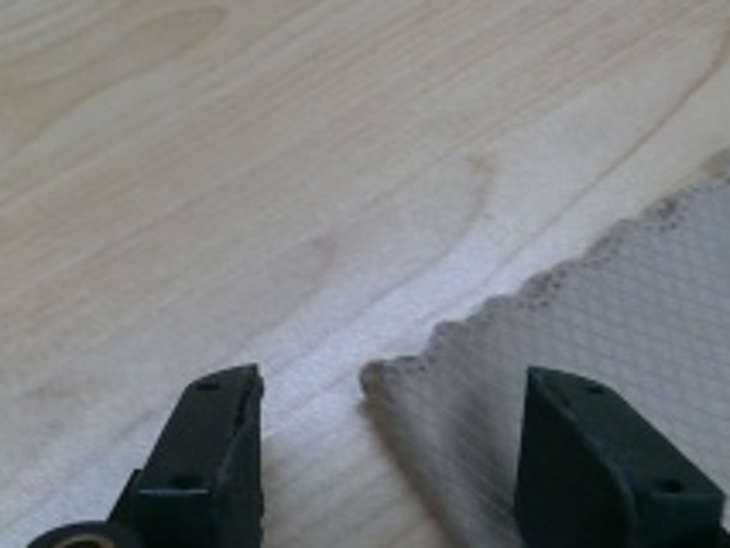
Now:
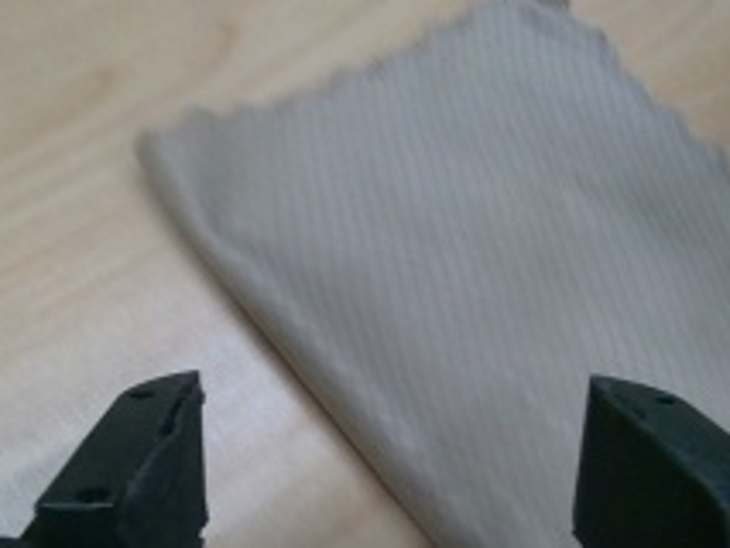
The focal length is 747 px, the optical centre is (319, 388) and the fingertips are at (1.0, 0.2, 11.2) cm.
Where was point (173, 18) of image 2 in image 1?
[407, 154]
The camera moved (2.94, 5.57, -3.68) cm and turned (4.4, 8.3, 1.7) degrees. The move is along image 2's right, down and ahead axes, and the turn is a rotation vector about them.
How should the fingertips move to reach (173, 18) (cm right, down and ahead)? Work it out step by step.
Match in image 1: (407, 154)
Lens distortion: small
With the camera's turn undone = (407, 154) rotated by (-4.4, -8.3, -1.7) degrees = (292, 216)
Shift in y = 216 − 18 = 198 px
Pixels from centre = 216 − 388 = -172 px
Depth = (focal length × move down − pixels from centre × move ahead) / shift = (747 × 5.57 − (-172) × (-3.68)) / 198 = (4160.79 − 632.96) / 198 = 3527.83 / 198 = 17.8 cm
Right of the camera = (x − centre x) × depth / focal length = (173 − 319) × 17.8 / 747 = -3.5 cm
Down from the camera = (y − centre y) × depth / focal length = (18 − 388) × 17.8 / 747 = -8.8 cm
From the fingertips = (right, down, depth) − fingertips = (-3.5, -8.8, 17.8) − (1.0, 0.2, 11.2) = (-4.5, -9.0, 6.6) cm
Would closing now pinch that exact spot? no
